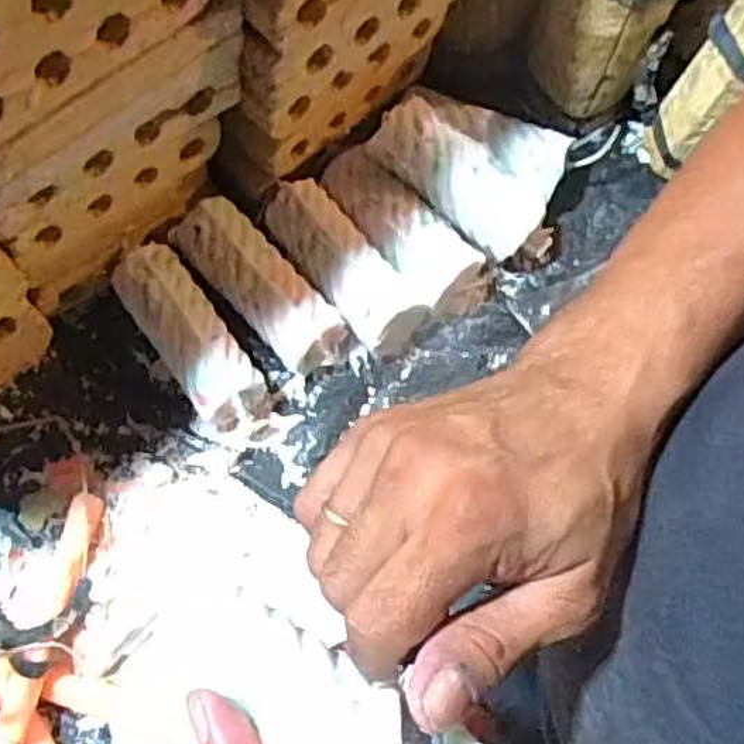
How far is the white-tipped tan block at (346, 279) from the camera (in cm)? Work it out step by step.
Opposite edges: (278, 187), (409, 341)
True span ≈ 14.9 cm
Apparent span = √((409 - 278)² + (341 - 187)²) = 202 px
Focal length ≈ 800 px
Depth = focal length · true span / apparent span = 800 · 14.9 / 202 = 59.0 cm
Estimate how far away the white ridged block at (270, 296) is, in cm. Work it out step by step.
Opposite edges: (188, 213), (335, 363)
True span ≈ 15.6 cm
Apparent span = √((335 - 188)² + (363 - 213)²) = 210 px
Depth = focal length · true span / apparent span = 800 · 15.6 / 210 = 59.4 cm
